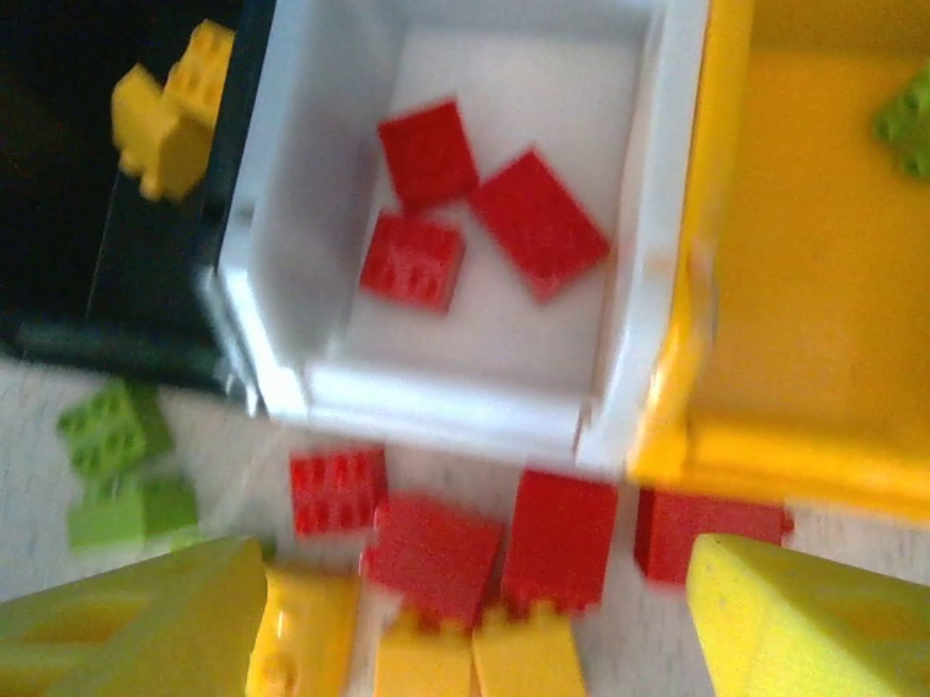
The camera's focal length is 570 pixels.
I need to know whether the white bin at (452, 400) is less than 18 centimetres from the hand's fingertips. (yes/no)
Yes.
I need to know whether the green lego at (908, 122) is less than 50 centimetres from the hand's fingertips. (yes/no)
Yes.
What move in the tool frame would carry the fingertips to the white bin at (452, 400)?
Left by 0.6 centimetres, down by 2.0 centimetres, forward by 8.7 centimetres.
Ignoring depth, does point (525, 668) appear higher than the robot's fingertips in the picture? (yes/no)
No.
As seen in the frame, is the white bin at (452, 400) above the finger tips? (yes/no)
Yes.
